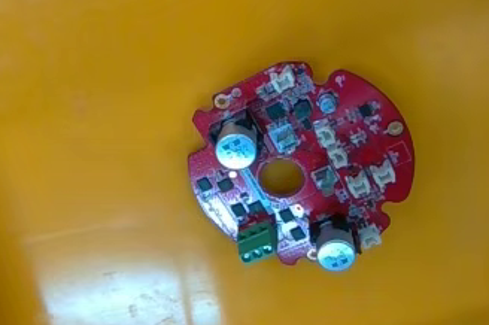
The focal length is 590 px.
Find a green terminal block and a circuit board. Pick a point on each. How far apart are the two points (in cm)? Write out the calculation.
Green terminal block: pixel (261, 239), depth ≈ 24.6 cm
Circuit board: pixel (348, 146), depth ≈ 23.6 cm
Offset in the image plane ≈ 5.2 cm
Depth offset = 24.6 - 23.6 = 1.0 cm
Total distance = sqrt(offset in the image plane^2 + depth offset^2) = sqrt(5.2^2 + 1.0^2) = 5.3 cm
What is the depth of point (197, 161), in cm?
24.5
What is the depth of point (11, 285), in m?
0.268
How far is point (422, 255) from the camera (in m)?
0.272
